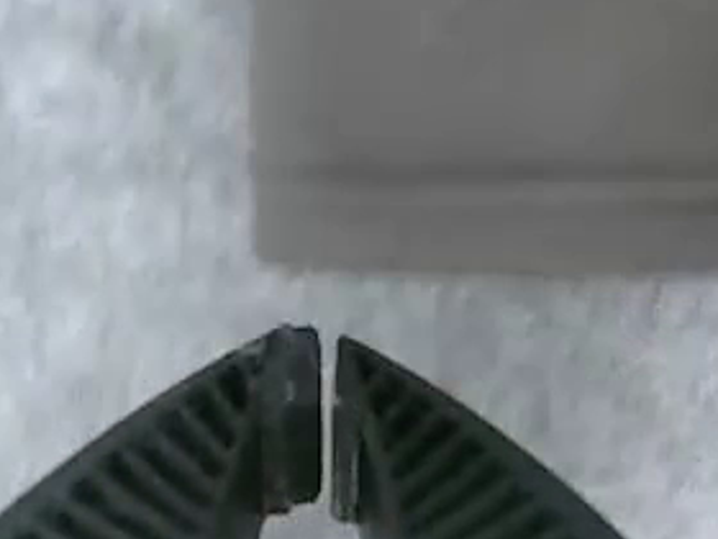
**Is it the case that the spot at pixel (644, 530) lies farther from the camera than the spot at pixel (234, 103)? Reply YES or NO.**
YES.

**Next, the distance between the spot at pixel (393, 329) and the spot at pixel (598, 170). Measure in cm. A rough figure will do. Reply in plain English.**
Approximately 5 centimeters.

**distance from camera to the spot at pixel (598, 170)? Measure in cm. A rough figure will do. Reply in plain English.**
Roughly 23 centimeters from the viewpoint.

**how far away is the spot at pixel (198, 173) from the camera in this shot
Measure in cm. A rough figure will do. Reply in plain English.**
Somewhere near 23 centimeters.

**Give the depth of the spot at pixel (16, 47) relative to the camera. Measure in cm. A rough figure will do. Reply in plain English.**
22 centimeters or so.

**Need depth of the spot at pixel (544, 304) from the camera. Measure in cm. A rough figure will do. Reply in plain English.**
Around 24 centimeters.

